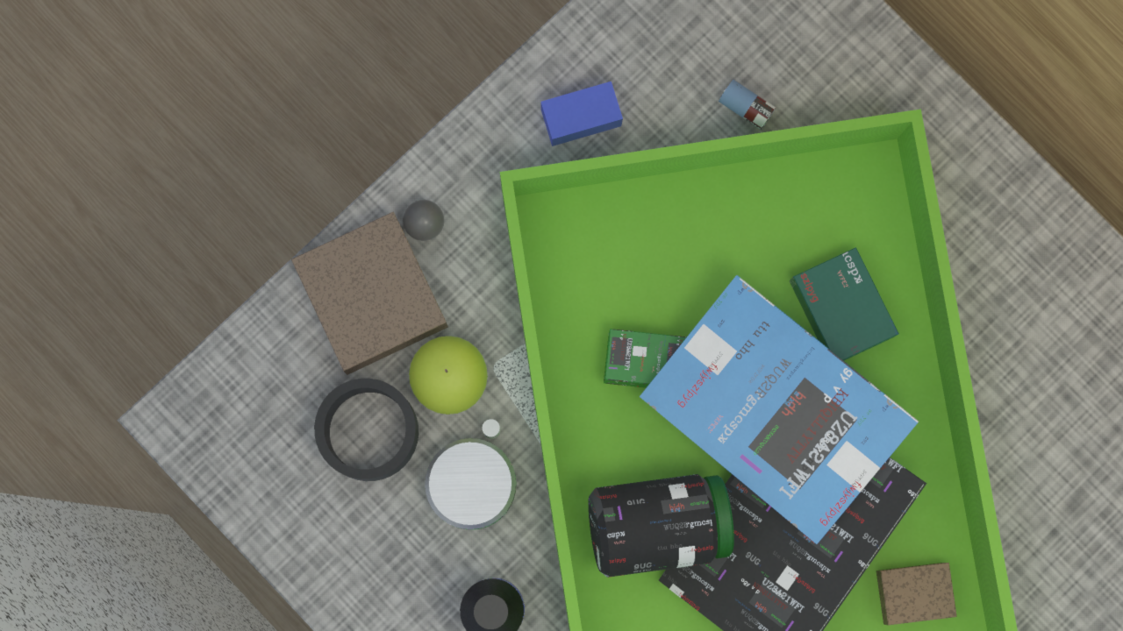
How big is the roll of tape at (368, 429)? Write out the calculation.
Actual size ≈ 9.6 cm
Edges: (314, 429), (418, 429)
Size in the image = 418 - 314 = 104 px
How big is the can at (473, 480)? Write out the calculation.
Actual size ≈ 8.4 cm
Edges: (438, 516), (502, 452)
Size in the image = sqrt((502 - 438)^2 + (516 - 452)^2) = 91 px
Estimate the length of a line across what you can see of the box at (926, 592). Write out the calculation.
Actual size ≈ 6.8 cm
Edges: (880, 598), (952, 589)
Size in the image = sqrt((952 - 880)^2 + (598 - 589)^2) = 73 px
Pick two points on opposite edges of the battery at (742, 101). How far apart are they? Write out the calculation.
Actual size ≈ 5.1 cm
Edges: (724, 89), (768, 118)
Size in the image = sqrt((768 - 724)^2 + (118 - 89)^2) = 53 px
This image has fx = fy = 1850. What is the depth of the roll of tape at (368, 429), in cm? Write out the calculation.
Depth = focal length * actual size / size in the image = 1850 * 9.6 / 104 = 170.8 cm
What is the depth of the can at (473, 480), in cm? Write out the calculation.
Depth = focal length * actual size / size in the image = 1850 * 8.4 / 91 = 170.8 cm
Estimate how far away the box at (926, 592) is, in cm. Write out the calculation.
Depth = focal length * actual size / size in the image = 1850 * 6.8 / 73 = 172.3 cm
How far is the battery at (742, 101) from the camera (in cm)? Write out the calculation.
Depth = focal length * actual size / size in the image = 1850 * 5.1 / 53 = 178.0 cm
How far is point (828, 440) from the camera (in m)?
1.672
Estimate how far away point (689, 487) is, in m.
1.654
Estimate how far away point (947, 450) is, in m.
1.763
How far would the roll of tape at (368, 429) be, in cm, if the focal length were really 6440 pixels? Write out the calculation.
Depth = focal length * actual size / size in the image = 6440 * 9.6 / 104 = 594.5 cm
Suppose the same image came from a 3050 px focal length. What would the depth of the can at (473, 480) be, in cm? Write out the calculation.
Depth = focal length * actual size / size in the image = 3050 * 8.4 / 91 = 281.5 cm
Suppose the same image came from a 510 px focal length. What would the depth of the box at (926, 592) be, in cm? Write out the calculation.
Depth = focal length * actual size / size in the image = 510 * 6.8 / 73 = 47.5 cm
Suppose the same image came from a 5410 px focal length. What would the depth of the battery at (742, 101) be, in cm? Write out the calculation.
Depth = focal length * actual size / size in the image = 5410 * 5.1 / 53 = 520.6 cm
